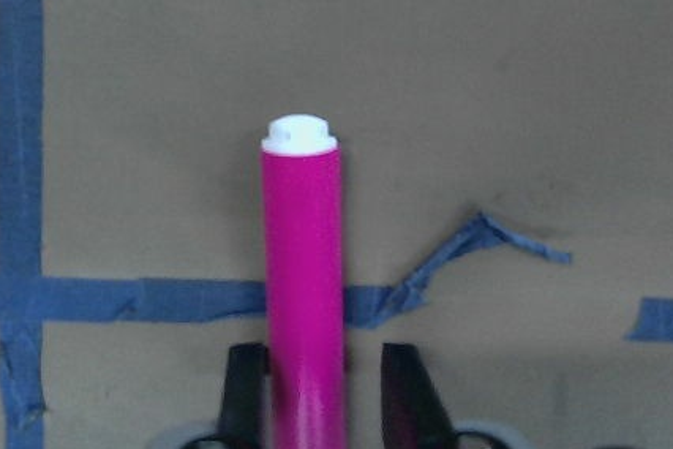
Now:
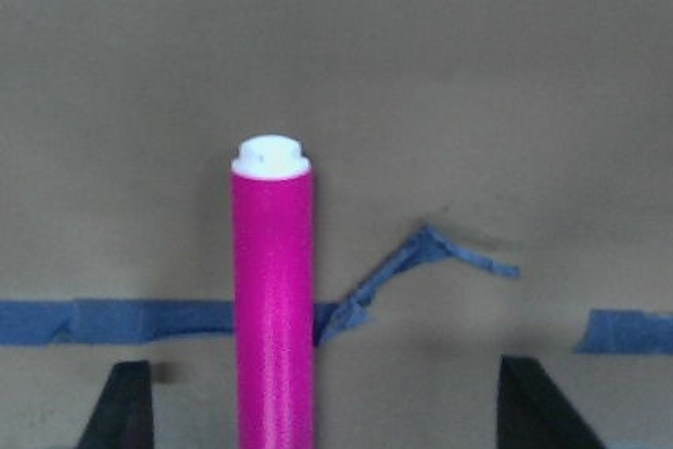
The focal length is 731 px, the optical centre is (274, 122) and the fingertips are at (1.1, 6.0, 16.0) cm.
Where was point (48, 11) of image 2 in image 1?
[121, 1]
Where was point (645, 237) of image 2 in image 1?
out of view
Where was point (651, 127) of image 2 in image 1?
out of view
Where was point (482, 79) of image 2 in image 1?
[536, 70]
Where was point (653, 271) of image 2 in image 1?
out of view
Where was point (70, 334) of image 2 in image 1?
[134, 312]
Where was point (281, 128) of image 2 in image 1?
[337, 113]
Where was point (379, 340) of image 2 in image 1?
[433, 324]
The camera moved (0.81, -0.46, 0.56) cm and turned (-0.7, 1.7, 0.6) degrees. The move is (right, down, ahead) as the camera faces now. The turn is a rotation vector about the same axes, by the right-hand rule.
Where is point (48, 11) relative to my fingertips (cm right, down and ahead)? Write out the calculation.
Same point in image 1: (121, 1)
Lens distortion: small
Corrected for the turn = (121, 1) rotated by (0.7, -1.7, -0.6) degrees = (97, -7)
Shift in x = 97 - 48 = 49 px
Pixels from centre = 97 - 274 = -177 px
Depth = (focal length × move right - pixels from centre × move ahead) / shift = (731 × 0.81 - (-177) × 0.56) / 49 = (592.11 - (-99.12)) / 49 = 691.23 / 49 = 14.1 cm
Right of the camera = (x - centre x) × depth / focal length = (48 - 274) × 14.1 / 731 = -4.4 cm
Down from the camera = (y - centre y) × depth / focal length = (11 - 122) × 14.1 / 731 = -2.1 cm
From the fingertips = (right, down, depth) - fingertips = (-4.4, -2.1, 14.1) - (1.1, 6.0, 16.0) = (-5.5, -8.1, -1.9) cm
Is that point where the fingertips would close? no
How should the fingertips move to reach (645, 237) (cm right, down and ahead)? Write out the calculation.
Same point in image 1: out of view, so can't triangulate
Depth by eye ≈ 15.6 cm
Right of the camera = (x - centre x) × depth / focal length = (645 - 274) × 15.6 / 731 = 7.9 cm
Down from the camera = (y - centre y) × depth / focal length = (237 - 122) × 15.6 / 731 = 2.5 cm
From the fingertips = (right, down, depth) - fingertips = (7.9, 2.5, 15.6) - (1.1, 6.0, 16.0) = (6.8, -3.5, -0.4) cm
Is that point where the fingertips would close? no
